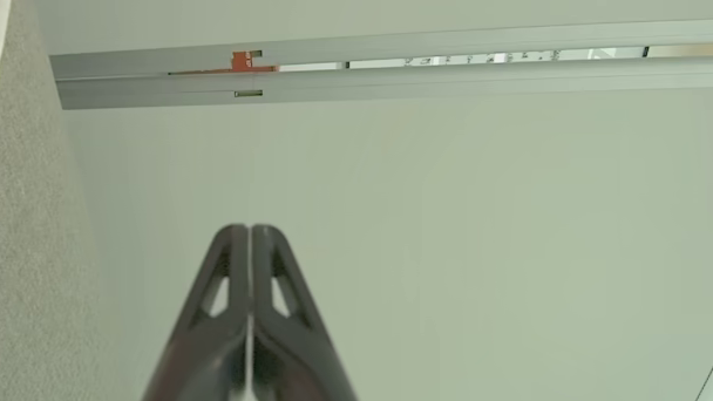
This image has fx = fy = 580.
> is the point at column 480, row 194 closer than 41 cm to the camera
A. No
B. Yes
A. No
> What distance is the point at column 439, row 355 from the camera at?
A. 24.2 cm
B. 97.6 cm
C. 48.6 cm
B. 97.6 cm
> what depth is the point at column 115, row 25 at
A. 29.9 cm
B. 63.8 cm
B. 63.8 cm
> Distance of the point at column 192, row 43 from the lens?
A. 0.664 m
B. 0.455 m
A. 0.664 m
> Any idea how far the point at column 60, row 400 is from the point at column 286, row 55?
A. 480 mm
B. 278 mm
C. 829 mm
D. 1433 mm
A. 480 mm
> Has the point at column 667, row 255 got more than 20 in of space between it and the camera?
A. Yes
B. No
A. Yes
